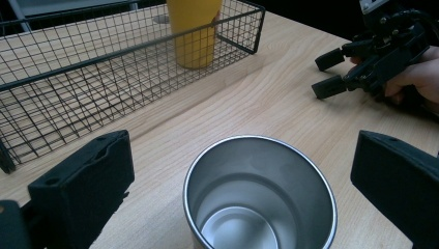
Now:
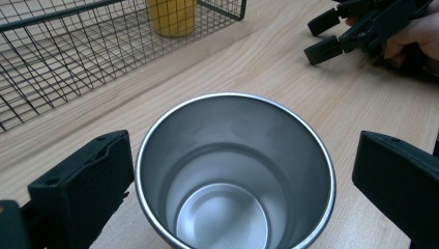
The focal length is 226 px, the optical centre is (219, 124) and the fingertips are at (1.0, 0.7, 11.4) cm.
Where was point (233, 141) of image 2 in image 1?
[251, 172]
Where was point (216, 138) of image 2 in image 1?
[238, 169]
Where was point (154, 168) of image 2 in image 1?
[191, 192]
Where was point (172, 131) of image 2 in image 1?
[205, 164]
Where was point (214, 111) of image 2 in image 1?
[238, 149]
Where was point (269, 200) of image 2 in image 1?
[280, 225]
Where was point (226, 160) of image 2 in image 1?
[245, 188]
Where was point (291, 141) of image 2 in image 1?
[301, 176]
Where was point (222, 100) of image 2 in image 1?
[245, 140]
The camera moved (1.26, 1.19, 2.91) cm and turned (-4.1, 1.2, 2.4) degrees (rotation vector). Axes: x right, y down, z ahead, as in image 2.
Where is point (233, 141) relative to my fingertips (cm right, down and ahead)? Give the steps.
In image 1: (251, 172)
Lens distortion: small
Corrected for the turn = (251, 172) rotated by (4.1, -1.2, -2.4) degrees = (247, 154)
Shift in x = 247 - 233 = 14 px
Pixels from centre = 247 - 219 = 28 px
Depth = (focal length × move right - pixels from centre × move ahead) / shift = (226 × 1.26 - 28 × 2.91) / 14 = (284.76 - 81.48) / 14 = 203.28 / 14 = 14.5 cm
Right of the camera = (x - centre x) × depth / focal length = (233 - 219) × 14.5 / 226 = 0.9 cm
Down from the camera = (y - centre y) × depth / focal length = (141 - 124) × 14.5 / 226 = 1.1 cm
From the fingertips = (right, down, depth) - fingertips = (0.9, 1.1, 14.5) - (1.0, 0.7, 11.4) = (-0.1, 0.4, 3.1) cm
Between the fingers? no
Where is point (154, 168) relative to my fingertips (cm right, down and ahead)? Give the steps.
In image 1: (191, 192)
Lens distortion: small
Corrected for the turn = (191, 192) rotated by (4.1, -1.2, -2.4) degrees = (189, 176)
Shift in x = 189 - 154 = 35 px
Pixels from centre = 189 - 219 = -30 px
Depth = (focal length × move right - pixels from centre × move ahead) / shift = (226 × 1.26 - (-30) × 2.91) / 35 = (284.76 - (-87.3)) / 35 = 372.06 / 35 = 10.6 cm
Right of the camera = (x - centre x) × depth / focal length = (154 - 219) × 10.6 / 226 = -3.0 cm
Down from the camera = (y - centre y) × depth / focal length = (168 - 124) × 10.6 / 226 = 2.1 cm
From the fingertips = (right, down, depth) - fingertips = (-3.0, 2.1, 10.6) - (1.0, 0.7, 11.4) = (-4.0, 1.4, -0.8) cm
Between the fingers? maybe
